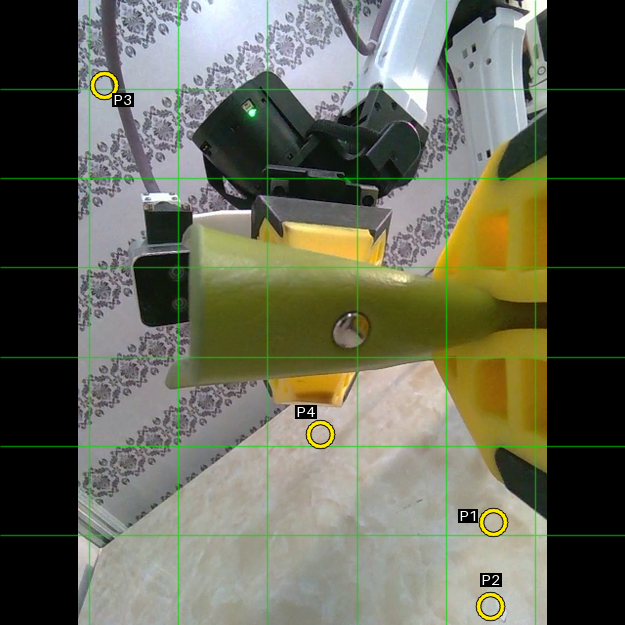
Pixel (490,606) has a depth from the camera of 0.272 metres.
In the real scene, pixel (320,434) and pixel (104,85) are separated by 0.600 metres, point to point.
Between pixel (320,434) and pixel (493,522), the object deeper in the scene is pixel (320,434).
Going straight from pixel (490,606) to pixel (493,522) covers 0.062 metres.
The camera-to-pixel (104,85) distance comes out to 0.558 metres.
